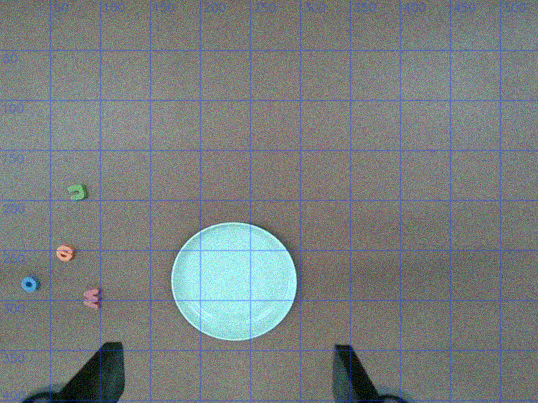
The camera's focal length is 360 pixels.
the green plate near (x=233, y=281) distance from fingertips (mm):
423
